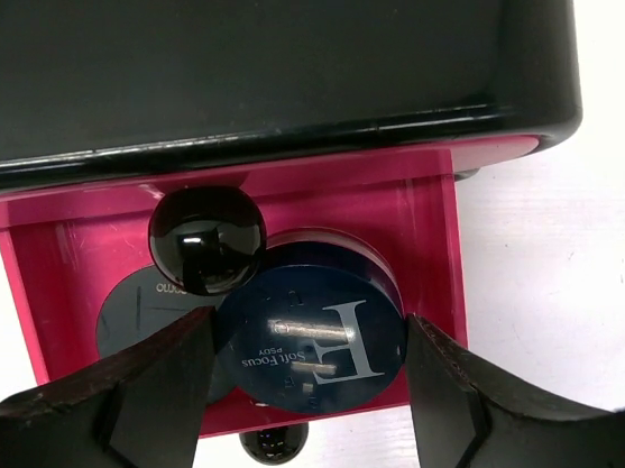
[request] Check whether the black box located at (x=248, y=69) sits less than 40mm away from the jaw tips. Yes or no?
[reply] no
